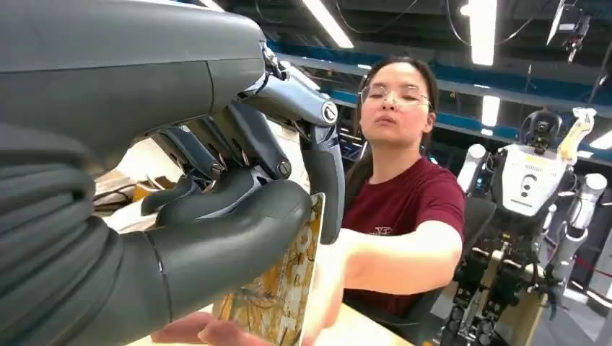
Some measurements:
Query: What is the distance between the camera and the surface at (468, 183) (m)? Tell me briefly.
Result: The z-distance from the camera to the surface at (468, 183) is 1.649 meters.
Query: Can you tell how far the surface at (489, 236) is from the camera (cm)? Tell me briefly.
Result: The distance between the lens and the surface at (489, 236) is 165.5 centimeters.
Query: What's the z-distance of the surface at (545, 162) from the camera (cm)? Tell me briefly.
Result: The camera is separated from the surface at (545, 162) by 143.6 centimeters.
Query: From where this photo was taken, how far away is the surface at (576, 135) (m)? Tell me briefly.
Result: Measured from the camera, the surface at (576, 135) is 1.408 meters away.
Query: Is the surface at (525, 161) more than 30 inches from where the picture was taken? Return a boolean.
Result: true
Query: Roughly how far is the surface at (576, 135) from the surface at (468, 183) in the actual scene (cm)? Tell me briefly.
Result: The distance of the surface at (576, 135) from the surface at (468, 183) is about 50.2 centimeters.
